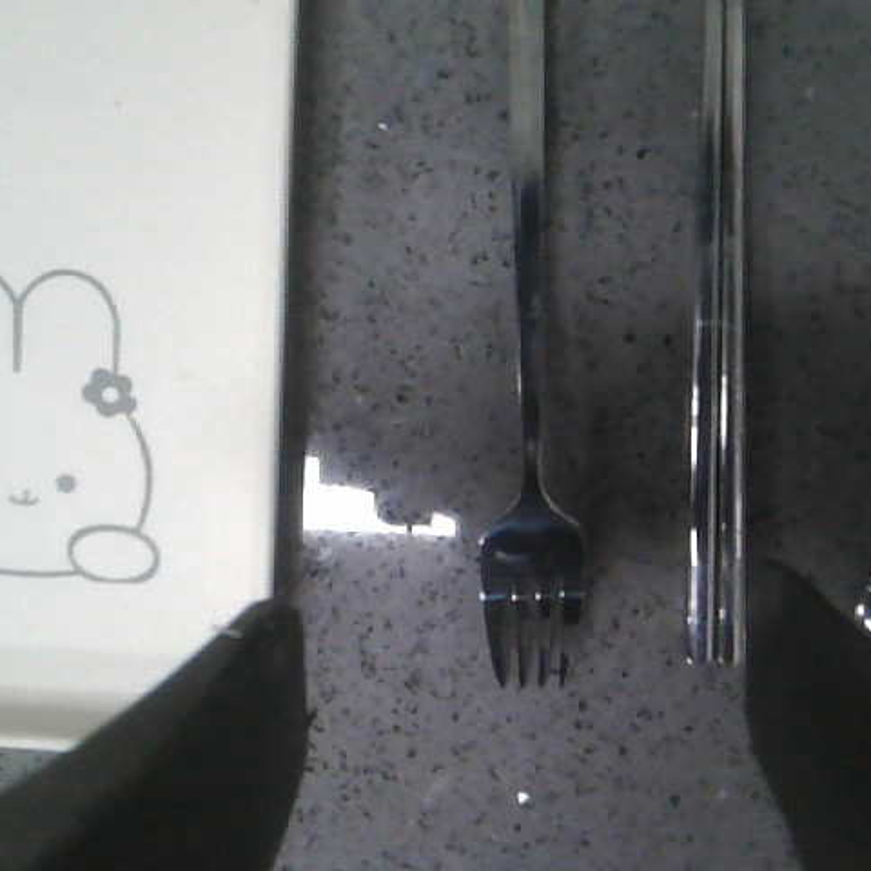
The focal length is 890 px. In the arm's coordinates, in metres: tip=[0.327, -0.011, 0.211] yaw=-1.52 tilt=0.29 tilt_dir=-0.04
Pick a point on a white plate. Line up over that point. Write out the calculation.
White plate: pixel (115, 127)
Going straight down, the gripper lands at: (524, 524)
Error right in the image ≈ -0.088 m
Error up in the image ≈ 0.093 m
Image right, in the arm's axes = (cos(yaw), sin(yaw)) = (cos(-1.52), sin(-1.52)) = (0.051, -0.999)
Image up, in the arm's axes = (-sin(yaw), cos(yaw)) = (0.999, 0.051)
Move = error right × image right + error up × image up = -0.088 × (0.051, -0.999) + 0.093 × (0.999, 0.051) = (0.088, 0.093) m
Target = tip + move = (0.327, -0.011) + (0.088, 0.093) = (0.415, 0.082) m
Length of the move = √(0.088² + 0.093²) = 0.128 m
Lined up already (within 0.02 m)? 0.128 ≥ 0.02, so no
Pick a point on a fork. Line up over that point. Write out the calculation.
Fork: pixel (534, 548)
Going straight down, the gripper lands at: (524, 524)
Error right in the image ≈ 0.002 m
Error up in the image ≈ -0.005 m
Image right, in the arm's axes = (cos(yaw), sin(yaw)) = (cos(-1.52), sin(-1.52)) = (0.051, -0.999)
Image up, in the arm's axes = (-sin(yaw), cos(yaw)) = (0.999, 0.051)
Move = error right × image right + error up × image up = 0.002 × (0.051, -0.999) + (-0.005) × (0.999, 0.051) = (-0.005, -0.002) m
Target = tip + move = (0.327, -0.011) + (-0.005, -0.002) = (0.322, -0.013) m
Length of the move = √((-0.005)² + (-0.002)²) = 0.005 m
Lined up already (within 0.02 m)? 0.005 < 0.02, so yes
